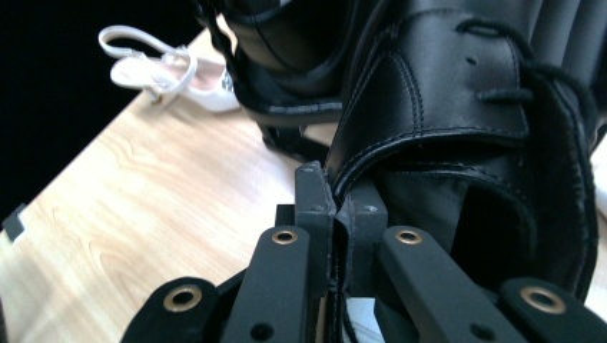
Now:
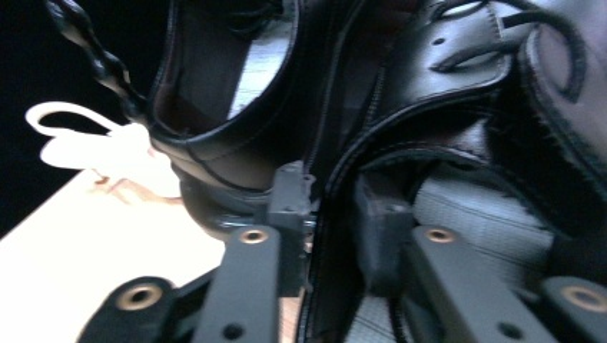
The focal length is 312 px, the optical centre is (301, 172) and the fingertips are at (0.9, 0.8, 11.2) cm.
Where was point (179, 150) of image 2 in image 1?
[249, 28]
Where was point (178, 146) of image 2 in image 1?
[247, 27]
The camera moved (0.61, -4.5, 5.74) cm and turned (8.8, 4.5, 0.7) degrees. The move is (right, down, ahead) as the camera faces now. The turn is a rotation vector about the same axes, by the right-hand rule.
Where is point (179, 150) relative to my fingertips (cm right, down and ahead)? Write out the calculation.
Match in image 1: (249, 28)
Lens distortion: small
Without the rotation = (249, 28) rotated by (-8.8, -4.5, -0.7) degrees = (226, 82)
Shift in y = 82 - 150 = -68 px
Pixels from centre = 82 - 172 = -90 px
Depth = (focal length · move down - pixels from centre · move ahead) / shift = (312 · (-4.5) - (-90) · 5.74) / (-68) = (-1404 - (-516.6)) / (-68) = -887.4 / (-68) = 13.0 cm
Right of the camera = (x - centre x) · depth / focal length = (179 - 301) · 13.0 / 312 = -5.1 cm
Down from the camera = (y - centre y) · depth / focal length = (150 - 172) · 13.0 / 312 = -0.9 cm
From the fingertips = (right, down, depth) - fingertips = (-5.1, -0.9, 13.0) - (0.9, 0.8, 11.2) = (-6.0, -1.7, 1.8) cm
If I closed now, would that point be between the fingertips? no
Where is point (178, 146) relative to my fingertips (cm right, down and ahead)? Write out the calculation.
Match in image 1: (247, 27)
Lens distortion: small
Without the rotation = (247, 27) rotated by (-8.8, -4.5, -0.7) degrees = (224, 81)
Shift in y = 81 - 146 = -65 px
Pixels from centre = 81 - 172 = -91 px
Depth = (focal length · move down - pixels from centre · move ahead) / shift = (312 · (-4.5) - (-91) · 5.74) / (-65) = (-1404 - (-522.34)) / (-65) = -881.66 / (-65) = 13.6 cm
Right of the camera = (x - centre x) · depth / focal length = (178 - 301) · 13.6 / 312 = -5.4 cm
Down from the camera = (y - centre y) · depth / focal length = (146 - 172) · 13.6 / 312 = -1.1 cm
From the fingertips = (right, down, depth) - fingertips = (-5.4, -1.1, 13.6) - (0.9, 0.8, 11.2) = (-6.3, -1.9, 2.4) cm
If I closed now, would that point be between the fingertips? no
